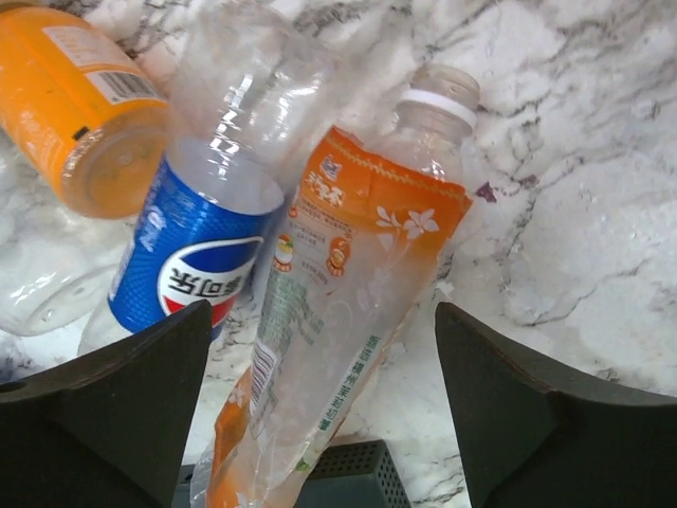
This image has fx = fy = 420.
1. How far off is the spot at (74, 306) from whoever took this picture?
It's roughly 27.1 centimetres from the lens.
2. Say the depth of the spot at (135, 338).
Depth: 10.6 centimetres.
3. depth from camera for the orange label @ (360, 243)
Maybe 14.3 centimetres.
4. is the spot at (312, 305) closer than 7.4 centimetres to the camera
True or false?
false
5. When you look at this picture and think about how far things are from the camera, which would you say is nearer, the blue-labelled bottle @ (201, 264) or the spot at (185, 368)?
Pretty sure it's the spot at (185, 368).
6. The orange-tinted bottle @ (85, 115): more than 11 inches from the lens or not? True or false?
false
